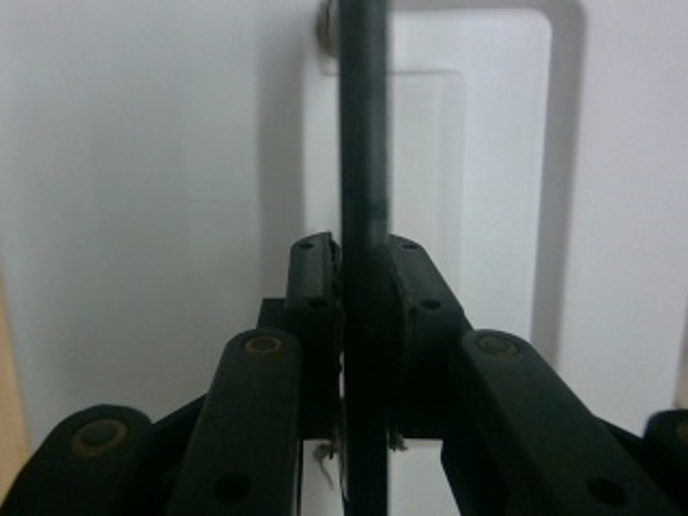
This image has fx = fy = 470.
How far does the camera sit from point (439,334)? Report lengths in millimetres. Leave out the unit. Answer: 79
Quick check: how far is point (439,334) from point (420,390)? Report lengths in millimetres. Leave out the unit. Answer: 10
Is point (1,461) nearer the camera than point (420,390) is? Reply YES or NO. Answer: NO.
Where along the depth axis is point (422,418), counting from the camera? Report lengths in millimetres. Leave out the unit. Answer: 82
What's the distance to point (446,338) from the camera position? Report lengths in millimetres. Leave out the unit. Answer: 79
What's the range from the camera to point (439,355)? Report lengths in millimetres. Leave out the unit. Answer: 80
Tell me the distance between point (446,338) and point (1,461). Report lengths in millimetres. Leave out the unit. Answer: 319
